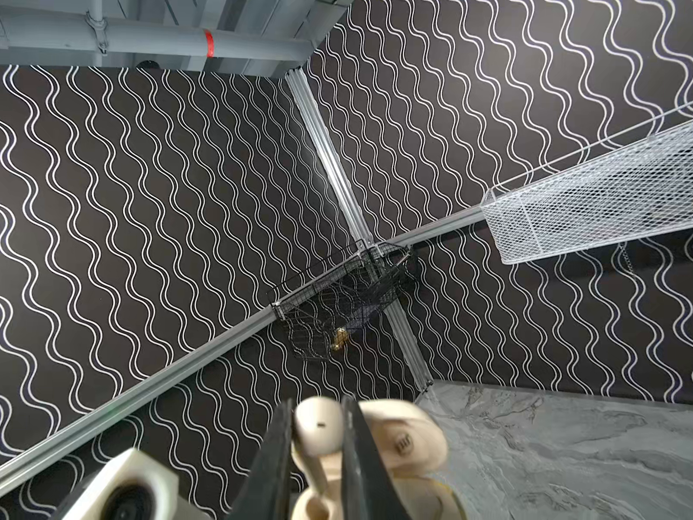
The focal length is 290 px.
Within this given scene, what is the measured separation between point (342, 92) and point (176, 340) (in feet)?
2.290

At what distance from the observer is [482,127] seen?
2.013 feet

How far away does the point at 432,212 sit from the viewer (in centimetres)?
74.2

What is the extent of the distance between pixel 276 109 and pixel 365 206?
0.357 meters

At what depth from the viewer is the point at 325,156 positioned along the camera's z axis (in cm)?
85.0

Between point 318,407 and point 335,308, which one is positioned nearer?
point 318,407

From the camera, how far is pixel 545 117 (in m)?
0.548

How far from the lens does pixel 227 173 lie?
0.636 meters

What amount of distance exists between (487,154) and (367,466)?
67.2cm

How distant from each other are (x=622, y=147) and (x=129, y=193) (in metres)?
0.812

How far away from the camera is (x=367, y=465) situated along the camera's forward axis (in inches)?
2.61

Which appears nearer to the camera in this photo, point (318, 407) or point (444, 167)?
point (318, 407)

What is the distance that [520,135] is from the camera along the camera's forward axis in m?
0.579

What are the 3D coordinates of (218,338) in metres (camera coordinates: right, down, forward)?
(-0.250, 0.141, 0.543)

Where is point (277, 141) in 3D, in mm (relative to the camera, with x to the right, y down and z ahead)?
(-189, -298, 756)

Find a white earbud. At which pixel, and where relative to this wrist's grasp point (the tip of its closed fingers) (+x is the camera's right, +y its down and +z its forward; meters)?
[316, 430], offset (0.003, -0.005, -0.016)

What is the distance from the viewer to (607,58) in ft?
1.575

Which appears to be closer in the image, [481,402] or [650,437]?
[650,437]
